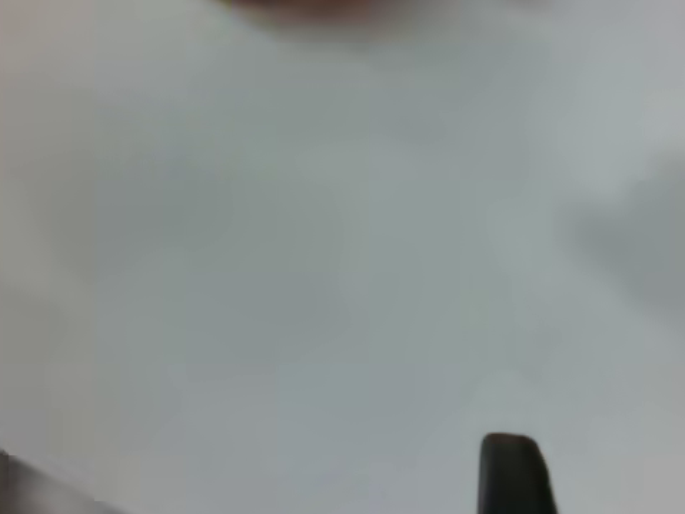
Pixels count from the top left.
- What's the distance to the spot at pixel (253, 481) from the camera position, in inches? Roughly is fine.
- 16in.
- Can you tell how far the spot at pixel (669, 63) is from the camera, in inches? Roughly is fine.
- 12in.
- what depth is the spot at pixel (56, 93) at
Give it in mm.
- 402mm.
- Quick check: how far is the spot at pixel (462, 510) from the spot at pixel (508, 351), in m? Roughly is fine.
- 0.07m.
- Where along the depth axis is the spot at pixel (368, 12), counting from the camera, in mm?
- 345mm.
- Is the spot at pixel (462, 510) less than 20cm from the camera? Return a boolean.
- False
